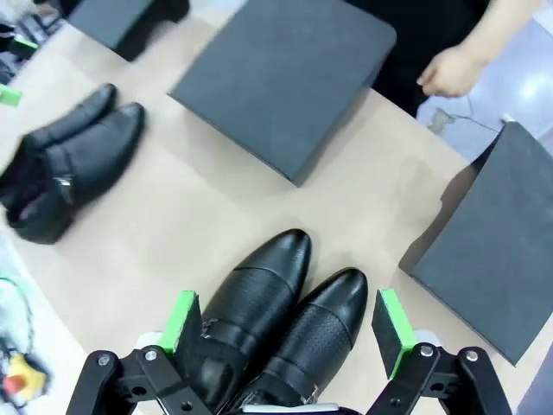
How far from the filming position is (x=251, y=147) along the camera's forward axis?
14.38 inches

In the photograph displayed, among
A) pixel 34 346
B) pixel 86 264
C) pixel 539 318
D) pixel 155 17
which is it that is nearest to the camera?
pixel 539 318

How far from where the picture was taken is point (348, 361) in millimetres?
357

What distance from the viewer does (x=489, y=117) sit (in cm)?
130.6

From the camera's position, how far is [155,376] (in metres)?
0.085

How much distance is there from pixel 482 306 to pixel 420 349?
285 millimetres

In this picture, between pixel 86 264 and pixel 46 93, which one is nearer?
pixel 86 264

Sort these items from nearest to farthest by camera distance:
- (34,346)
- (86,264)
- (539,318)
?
(539,318) → (86,264) → (34,346)

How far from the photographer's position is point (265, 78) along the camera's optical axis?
36.6 centimetres

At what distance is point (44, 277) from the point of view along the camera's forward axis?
0.398 meters

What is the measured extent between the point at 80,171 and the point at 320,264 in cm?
34.9

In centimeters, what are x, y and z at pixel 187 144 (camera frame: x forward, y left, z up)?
(43.9, 13.0, 10.1)

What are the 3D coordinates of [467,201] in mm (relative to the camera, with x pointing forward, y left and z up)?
(311, -215, 14)

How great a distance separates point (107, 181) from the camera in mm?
410

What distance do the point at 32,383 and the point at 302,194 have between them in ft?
2.143

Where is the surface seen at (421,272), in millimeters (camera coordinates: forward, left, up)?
(319, -159, -65)

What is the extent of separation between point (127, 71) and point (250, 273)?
425 mm

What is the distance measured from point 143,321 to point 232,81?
33.6cm

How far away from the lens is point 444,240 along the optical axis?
315 millimetres

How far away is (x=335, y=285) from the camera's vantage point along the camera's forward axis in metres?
0.344

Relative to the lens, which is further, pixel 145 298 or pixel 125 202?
pixel 125 202

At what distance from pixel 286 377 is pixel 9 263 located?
70.4 cm

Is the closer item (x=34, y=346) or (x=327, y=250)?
(x=327, y=250)
